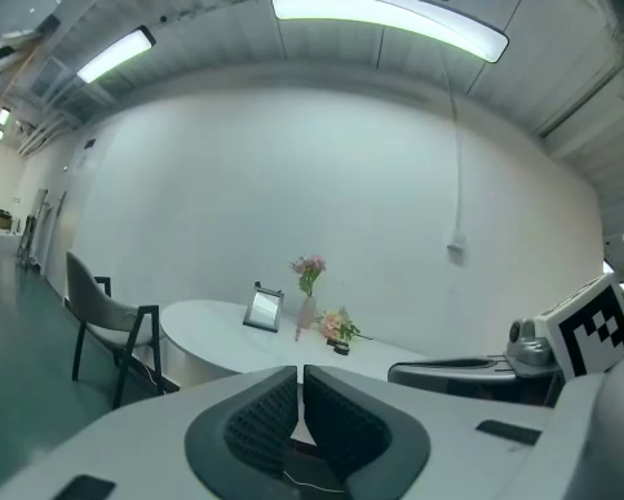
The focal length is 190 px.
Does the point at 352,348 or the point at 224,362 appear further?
the point at 352,348

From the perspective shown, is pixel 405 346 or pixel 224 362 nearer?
pixel 224 362

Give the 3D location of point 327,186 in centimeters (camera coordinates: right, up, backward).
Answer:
(8.5, 34.3, -104.3)

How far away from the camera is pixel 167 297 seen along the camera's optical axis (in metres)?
1.003

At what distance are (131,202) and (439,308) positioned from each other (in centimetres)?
218.4

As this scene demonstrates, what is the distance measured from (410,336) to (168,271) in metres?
1.431

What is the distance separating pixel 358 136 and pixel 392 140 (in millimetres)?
202

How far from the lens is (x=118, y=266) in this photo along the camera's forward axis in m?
1.081

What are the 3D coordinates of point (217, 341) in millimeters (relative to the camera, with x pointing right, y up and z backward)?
(-218, -211, -393)

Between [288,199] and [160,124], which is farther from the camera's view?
[160,124]

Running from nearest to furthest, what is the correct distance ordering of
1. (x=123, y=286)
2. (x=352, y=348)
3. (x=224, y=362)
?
(x=224, y=362)
(x=352, y=348)
(x=123, y=286)

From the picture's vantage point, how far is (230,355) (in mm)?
351

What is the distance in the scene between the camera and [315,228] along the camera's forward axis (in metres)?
1.007

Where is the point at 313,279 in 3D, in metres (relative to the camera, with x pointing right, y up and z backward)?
(0.006, -0.123, -0.802)

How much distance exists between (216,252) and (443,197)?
1.316m

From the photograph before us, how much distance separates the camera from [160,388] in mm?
824

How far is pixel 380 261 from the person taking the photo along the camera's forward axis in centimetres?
95.5

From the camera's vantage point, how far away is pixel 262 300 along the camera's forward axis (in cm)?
66.1

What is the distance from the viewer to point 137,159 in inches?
48.68

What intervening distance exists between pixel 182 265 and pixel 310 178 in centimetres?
90.1

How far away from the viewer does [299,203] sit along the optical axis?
103.7cm

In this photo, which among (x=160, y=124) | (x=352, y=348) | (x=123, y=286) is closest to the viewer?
(x=352, y=348)

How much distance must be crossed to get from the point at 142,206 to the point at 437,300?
198.2 centimetres
